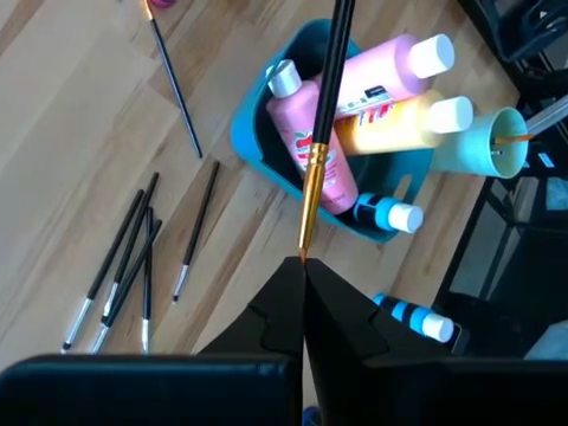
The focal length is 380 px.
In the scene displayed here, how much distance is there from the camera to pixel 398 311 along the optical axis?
0.468 meters

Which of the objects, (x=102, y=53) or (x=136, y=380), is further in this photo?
(x=102, y=53)

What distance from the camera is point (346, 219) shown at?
42.1 centimetres

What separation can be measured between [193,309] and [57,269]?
0.129m

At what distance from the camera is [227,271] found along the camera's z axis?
39.3cm

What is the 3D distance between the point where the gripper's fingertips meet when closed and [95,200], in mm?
271

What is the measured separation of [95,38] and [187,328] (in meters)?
0.274

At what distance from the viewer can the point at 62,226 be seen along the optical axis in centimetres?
30.8

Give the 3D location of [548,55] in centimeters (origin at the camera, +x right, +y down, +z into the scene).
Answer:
(42.7, -25.5, 63.4)

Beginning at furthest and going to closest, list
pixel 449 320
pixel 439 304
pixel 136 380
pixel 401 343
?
1. pixel 439 304
2. pixel 449 320
3. pixel 401 343
4. pixel 136 380

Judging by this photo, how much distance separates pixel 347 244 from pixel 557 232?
2.156 m

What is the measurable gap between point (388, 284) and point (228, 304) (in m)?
0.234

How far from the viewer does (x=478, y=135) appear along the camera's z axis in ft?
1.465

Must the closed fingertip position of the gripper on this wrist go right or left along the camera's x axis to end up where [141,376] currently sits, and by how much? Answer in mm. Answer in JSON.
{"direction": "left", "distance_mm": 18}

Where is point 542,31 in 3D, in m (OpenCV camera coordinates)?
(0.351, -0.247, 0.534)

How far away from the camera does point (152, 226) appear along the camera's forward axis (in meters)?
0.347

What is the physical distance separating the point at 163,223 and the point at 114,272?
0.062 metres

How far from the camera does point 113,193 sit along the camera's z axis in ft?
1.076

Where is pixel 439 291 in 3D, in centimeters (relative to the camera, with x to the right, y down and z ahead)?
(23.2, 11.8, 58.0)

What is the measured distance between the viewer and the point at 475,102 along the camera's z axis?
1.949 ft

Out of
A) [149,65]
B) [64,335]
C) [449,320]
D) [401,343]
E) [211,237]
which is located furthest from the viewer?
[449,320]

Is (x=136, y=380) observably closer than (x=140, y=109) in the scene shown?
Yes

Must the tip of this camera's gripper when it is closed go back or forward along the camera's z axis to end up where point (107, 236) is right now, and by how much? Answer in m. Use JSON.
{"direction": "forward", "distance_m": 0.218}

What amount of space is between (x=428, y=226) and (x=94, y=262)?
0.438 m

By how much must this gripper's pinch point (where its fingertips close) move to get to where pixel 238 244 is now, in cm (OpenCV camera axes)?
(-5.3, 1.3, 28.7)

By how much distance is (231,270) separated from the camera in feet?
1.294
